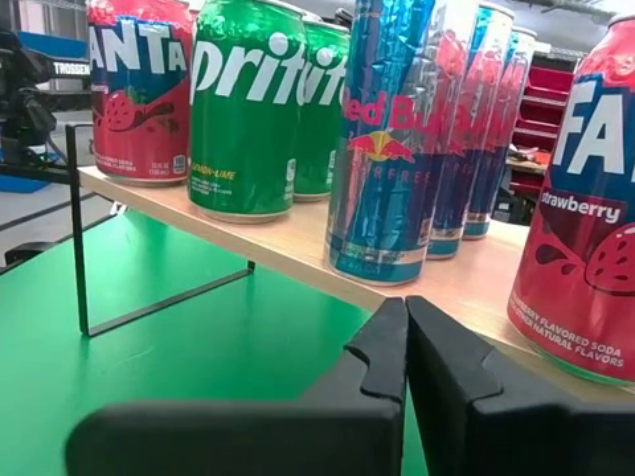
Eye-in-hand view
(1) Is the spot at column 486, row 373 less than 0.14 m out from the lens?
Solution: yes
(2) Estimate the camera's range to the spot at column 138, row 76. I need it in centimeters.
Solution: 29.2 cm
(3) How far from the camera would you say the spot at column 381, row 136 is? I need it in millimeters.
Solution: 181 mm
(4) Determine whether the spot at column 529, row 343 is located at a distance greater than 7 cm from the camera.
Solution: yes
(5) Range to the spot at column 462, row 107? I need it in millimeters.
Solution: 211 mm
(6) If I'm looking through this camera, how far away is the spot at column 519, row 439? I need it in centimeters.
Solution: 4.3 cm
